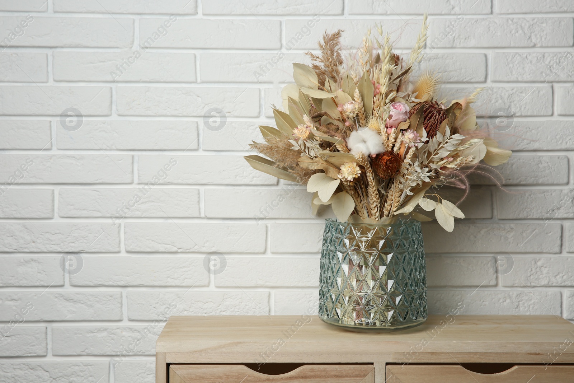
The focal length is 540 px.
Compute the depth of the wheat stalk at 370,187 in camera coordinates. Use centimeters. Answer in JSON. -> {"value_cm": 69.6}
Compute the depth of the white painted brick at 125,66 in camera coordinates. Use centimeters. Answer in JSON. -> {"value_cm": 83.7}
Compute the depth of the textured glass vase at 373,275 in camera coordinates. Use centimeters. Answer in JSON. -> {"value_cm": 70.6}
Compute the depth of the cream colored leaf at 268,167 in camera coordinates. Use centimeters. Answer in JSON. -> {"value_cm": 75.0}
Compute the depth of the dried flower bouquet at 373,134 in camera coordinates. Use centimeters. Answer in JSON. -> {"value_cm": 67.4}
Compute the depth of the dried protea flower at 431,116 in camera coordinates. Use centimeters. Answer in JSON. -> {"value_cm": 68.1}
